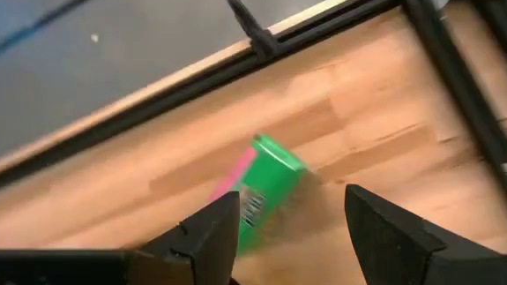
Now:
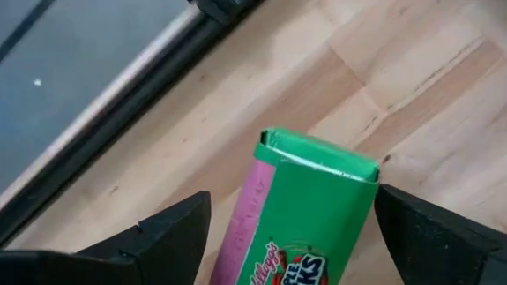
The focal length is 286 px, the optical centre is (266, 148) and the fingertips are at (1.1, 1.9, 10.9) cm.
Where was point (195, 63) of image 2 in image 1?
[235, 78]
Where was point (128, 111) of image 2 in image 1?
[177, 98]
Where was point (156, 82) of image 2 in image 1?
[201, 86]
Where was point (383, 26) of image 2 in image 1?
[365, 95]
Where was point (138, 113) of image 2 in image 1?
[183, 101]
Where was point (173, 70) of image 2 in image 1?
[215, 81]
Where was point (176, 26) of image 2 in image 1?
[228, 52]
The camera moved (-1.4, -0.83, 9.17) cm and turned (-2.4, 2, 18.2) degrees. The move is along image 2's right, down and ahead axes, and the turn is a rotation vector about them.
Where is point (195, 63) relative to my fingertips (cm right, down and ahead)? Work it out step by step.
Same point in image 1: (235, 78)
Lens distortion: small
Without the rotation = (235, 78) rotated by (2.4, -2, -18.2) degrees = (202, 80)
Parallax in y = 80 − 63 = 17 px
Pixels from centre = 80 − 148 = -68 px
Depth = (focal length × move down − pixels from centre × move ahead) ÷ parallax = (286 × (-0.83) − (-68) × 9.17) ÷ 17 = (-237.38 − (-623.56)) ÷ 17 = 386.18 ÷ 17 = 22.7 cm
Right of the camera = (x − centre x) × depth ÷ focal length = (195 − 266) × 22.7 ÷ 286 = -5.6 cm
Down from the camera = (y − centre y) × depth ÷ focal length = (63 − 148) × 22.7 ÷ 286 = -6.7 cm
Offset = (right, down, depth) − fingertips = (-5.6, -6.7, 22.7) − (1.1, 1.9, 10.9) = (-6.7, -8.6, 11.8) cm
Between the fingers? no
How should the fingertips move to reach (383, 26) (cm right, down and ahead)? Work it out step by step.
Same point in image 1: (365, 95)
Lens distortion: small
Without the rotation = (365, 95) rotated by (2.4, -2, -18.2) degrees = (332, 56)
Parallax in x = 332 − 383 = -51 px
Pixels from centre = 332 − 266 = 66 px
Depth = (focal length × move right − pixels from centre × move ahead) ÷ parallax = (286 × (-1.4) − 66 × 9.17) ÷ (-51) = (-400.4 − 605.22) ÷ (-51) = -1005.62 ÷ (-51) = 19.7 cm
Right of the camera = (x − centre x) × depth ÷ focal length = (383 − 266) × 19.7 ÷ 286 = 8.1 cm
Down from the camera = (y − centre y) × depth ÷ focal length = (26 − 148) × 19.7 ÷ 286 = -8.4 cm
Offset = (right, down, depth) − fingertips = (8.1, -8.4, 19.7) − (1.1, 1.9, 10.9) = (7.0, -10.3, 8.8) cm
Between the fingers? no
